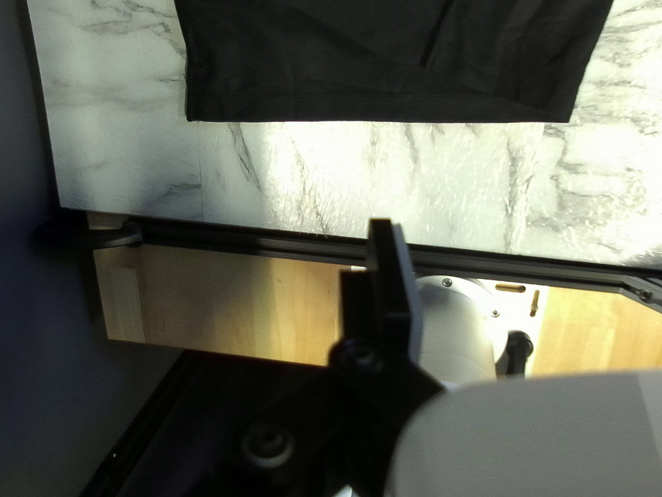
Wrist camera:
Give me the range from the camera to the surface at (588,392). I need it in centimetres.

7.5

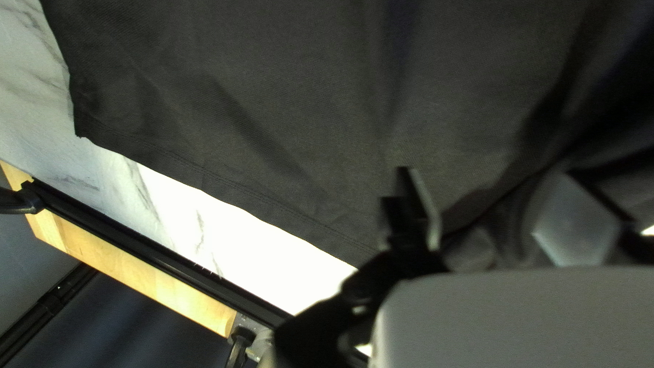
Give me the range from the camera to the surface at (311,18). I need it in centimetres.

16.1

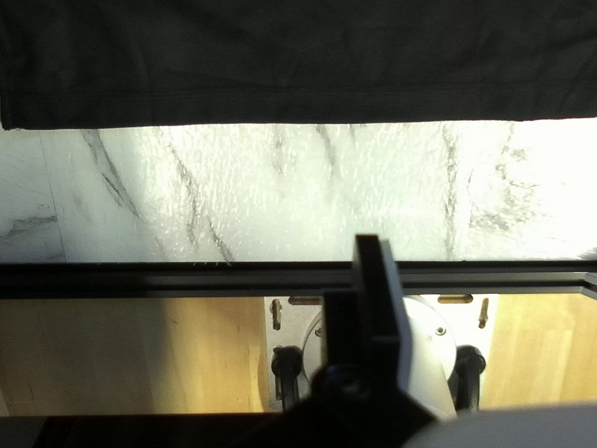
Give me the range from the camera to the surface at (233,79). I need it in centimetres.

43.5

